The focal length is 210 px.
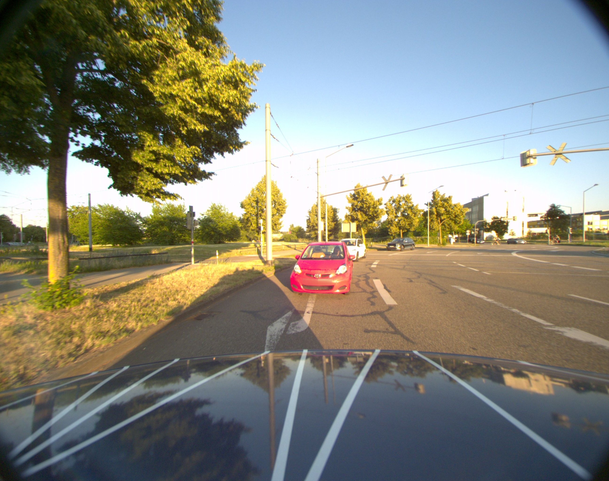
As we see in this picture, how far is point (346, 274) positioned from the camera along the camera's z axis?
5727 millimetres

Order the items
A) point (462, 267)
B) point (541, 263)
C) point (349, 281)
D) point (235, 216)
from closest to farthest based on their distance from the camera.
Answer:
point (349, 281) → point (462, 267) → point (541, 263) → point (235, 216)

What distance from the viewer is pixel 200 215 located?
49978 mm

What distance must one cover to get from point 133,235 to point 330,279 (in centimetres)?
5210

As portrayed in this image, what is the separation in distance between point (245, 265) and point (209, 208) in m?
43.1

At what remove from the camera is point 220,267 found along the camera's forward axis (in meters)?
11.9

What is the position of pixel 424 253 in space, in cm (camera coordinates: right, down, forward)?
(1200, 104, 2156)

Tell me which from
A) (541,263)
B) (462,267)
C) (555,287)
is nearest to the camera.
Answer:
(555,287)

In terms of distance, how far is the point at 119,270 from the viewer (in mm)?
11649

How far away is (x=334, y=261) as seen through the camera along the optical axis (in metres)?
6.25

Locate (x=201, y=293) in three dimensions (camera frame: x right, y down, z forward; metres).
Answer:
(-3.05, 1.48, 6.25)

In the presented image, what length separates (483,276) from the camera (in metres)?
8.50

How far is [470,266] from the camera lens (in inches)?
450

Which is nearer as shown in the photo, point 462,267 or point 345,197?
point 462,267

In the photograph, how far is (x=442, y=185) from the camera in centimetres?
3500

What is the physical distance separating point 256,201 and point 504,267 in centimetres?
2348

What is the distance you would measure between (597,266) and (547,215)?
75.3 meters

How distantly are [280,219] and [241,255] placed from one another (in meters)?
7.78

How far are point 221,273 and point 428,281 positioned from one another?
8469 millimetres

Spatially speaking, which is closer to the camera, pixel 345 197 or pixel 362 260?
pixel 362 260

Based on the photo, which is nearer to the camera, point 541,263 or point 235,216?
point 541,263

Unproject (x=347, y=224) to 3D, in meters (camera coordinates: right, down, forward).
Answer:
(5.04, -2.19, 25.86)

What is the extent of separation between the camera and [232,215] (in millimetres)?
48959
